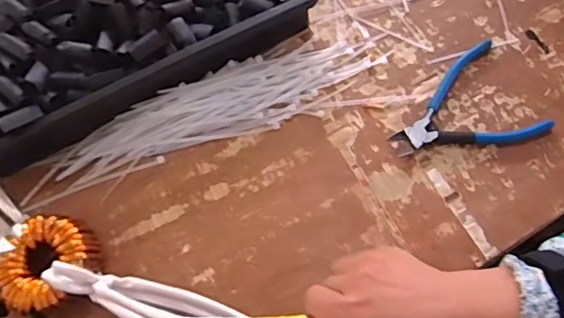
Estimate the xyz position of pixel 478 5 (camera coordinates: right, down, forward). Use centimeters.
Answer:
(21.3, -16.7, 52.6)

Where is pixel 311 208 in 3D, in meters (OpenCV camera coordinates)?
(0.028, 0.044, 0.474)

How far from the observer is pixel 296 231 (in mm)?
469

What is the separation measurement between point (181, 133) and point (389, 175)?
0.671 ft

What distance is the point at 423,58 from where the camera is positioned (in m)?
0.515

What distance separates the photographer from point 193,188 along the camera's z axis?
1.652ft

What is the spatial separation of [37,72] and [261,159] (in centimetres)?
20.9

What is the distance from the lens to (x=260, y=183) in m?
0.493

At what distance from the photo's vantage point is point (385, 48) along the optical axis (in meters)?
0.525

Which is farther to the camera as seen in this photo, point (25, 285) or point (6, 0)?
point (6, 0)

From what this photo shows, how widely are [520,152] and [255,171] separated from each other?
0.249 metres

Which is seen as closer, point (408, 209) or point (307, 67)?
point (408, 209)

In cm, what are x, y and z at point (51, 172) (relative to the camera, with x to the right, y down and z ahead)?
(-21.4, 1.1, 52.1)

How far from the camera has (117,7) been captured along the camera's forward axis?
1.631 ft

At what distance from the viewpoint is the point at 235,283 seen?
0.461 m

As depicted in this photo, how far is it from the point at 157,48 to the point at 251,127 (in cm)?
11.4

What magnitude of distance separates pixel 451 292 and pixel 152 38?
0.337 m

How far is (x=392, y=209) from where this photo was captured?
460mm

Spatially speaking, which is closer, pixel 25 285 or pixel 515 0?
pixel 25 285

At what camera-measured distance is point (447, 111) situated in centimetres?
48.7
